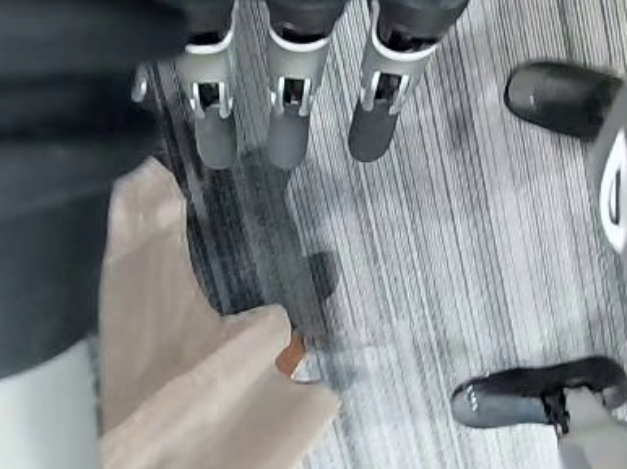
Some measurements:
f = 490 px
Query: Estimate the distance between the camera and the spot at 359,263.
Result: Roughly 61.9 cm
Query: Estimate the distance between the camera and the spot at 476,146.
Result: Roughly 58.2 cm
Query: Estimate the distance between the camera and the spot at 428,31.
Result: Roughly 11.5 cm
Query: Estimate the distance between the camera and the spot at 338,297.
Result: Roughly 62.9 cm
